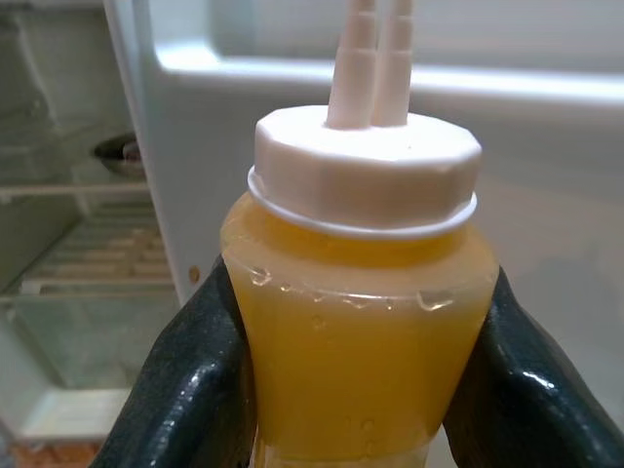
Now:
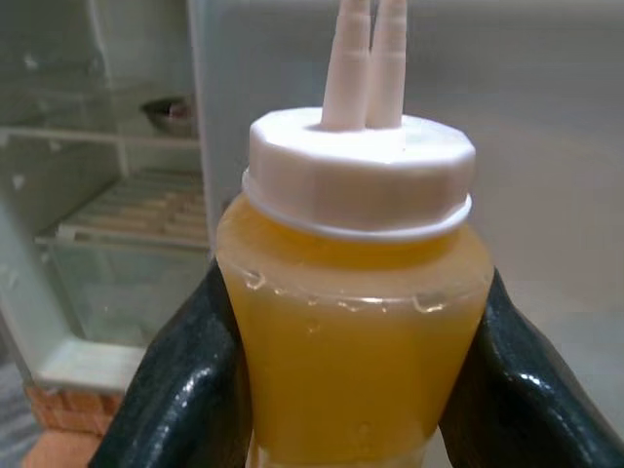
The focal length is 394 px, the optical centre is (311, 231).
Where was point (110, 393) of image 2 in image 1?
[99, 439]
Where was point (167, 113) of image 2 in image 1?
[120, 158]
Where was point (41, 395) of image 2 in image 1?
[27, 453]
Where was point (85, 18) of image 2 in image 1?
[19, 59]
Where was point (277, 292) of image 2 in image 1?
moved
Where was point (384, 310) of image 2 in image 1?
moved
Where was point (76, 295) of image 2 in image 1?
[51, 347]
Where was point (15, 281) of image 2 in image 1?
out of view
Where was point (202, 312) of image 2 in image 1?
on the gripper
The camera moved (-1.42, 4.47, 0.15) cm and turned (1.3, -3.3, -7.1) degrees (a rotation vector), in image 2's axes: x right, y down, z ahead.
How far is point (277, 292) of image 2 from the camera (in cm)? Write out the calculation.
Same point in image 1: it moved, so can't triangulate
Depth by eye: about 5.7 cm
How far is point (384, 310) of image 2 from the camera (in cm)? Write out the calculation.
Same point in image 1: it moved, so can't triangulate
Depth by eye: about 5.4 cm
